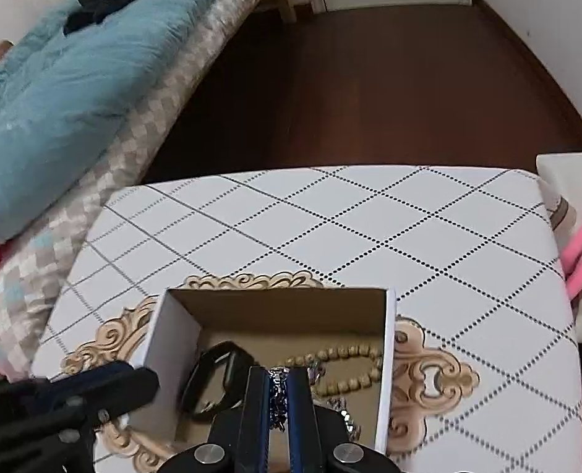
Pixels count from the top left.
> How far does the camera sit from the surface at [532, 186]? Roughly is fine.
~35 cm
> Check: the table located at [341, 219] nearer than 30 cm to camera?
no
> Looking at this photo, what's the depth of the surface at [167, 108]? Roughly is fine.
~71 cm
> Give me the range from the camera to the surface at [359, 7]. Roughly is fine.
~191 cm
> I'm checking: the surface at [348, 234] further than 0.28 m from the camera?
yes
